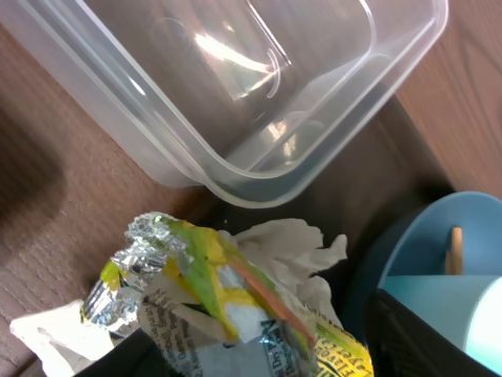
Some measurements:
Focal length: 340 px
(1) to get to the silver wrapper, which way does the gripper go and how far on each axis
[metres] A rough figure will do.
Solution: 0.06 left, then 0.02 down, then 0.02 forward
